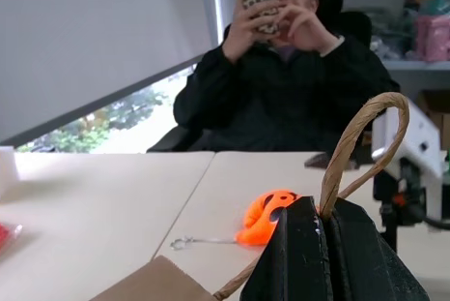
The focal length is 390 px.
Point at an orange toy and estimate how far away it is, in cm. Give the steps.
Pixel: (263, 214)
Edge pixels: (244, 245), (282, 190)
Size in pixels = √((282 - 244)² + (245 - 190)²) = 67 px
Real size ≈ 7.5 cm
Distance = focal length × real size / size in pixels = 390 × 7.5 / 67 = 43.7 cm
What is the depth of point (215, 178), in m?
0.583
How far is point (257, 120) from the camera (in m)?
0.952
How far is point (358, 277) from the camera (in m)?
0.066
